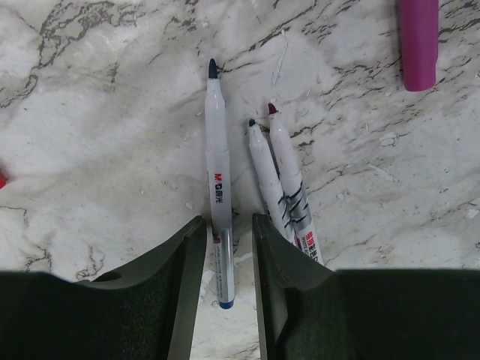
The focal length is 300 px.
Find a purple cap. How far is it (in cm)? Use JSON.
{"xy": [418, 14], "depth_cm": 10.1}
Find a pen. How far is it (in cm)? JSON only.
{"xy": [215, 125], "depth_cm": 11.9}
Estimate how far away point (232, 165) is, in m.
0.136
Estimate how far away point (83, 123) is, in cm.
12.2
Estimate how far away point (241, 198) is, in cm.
14.5
